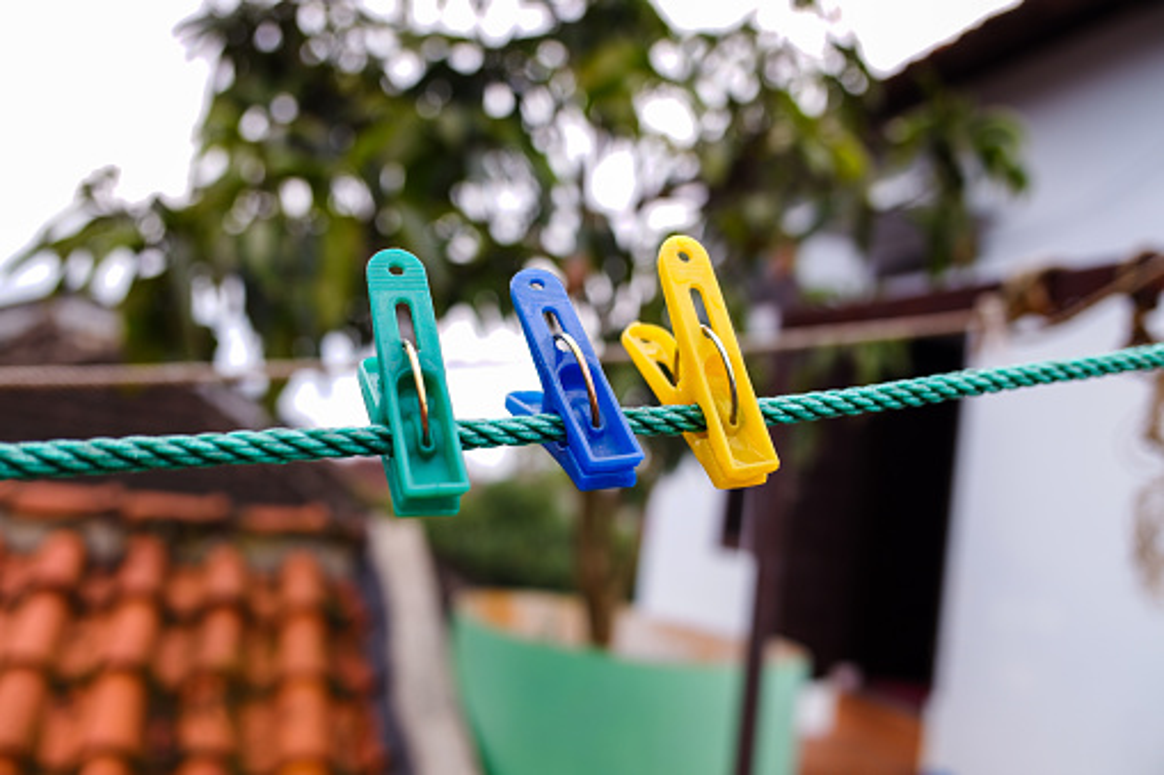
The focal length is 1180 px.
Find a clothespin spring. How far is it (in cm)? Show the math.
Position in the image: (419, 387)
Edges: (401, 341), (431, 444)
Size in the image = √((431 − 401)² + (444 − 341)²) = 107 px
Real size ≈ 2.4 cm
Distance from the camera = focal length × real size ÷ size in the image = 1180 × 2.4 ÷ 107 = 26.5 cm
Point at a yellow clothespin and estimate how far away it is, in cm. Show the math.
Position in the image: (703, 369)
Edges: (662, 248), (744, 485)
Size in the image = √((744 − 662)² + (485 − 248)²) = 251 px
Real size ≈ 6.4 cm
Distance from the camera = focal length × real size ÷ size in the image = 1180 × 6.4 ÷ 251 = 30.1 cm
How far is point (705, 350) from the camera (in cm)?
30.1
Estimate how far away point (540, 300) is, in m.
0.30
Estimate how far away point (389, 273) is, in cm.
27.9
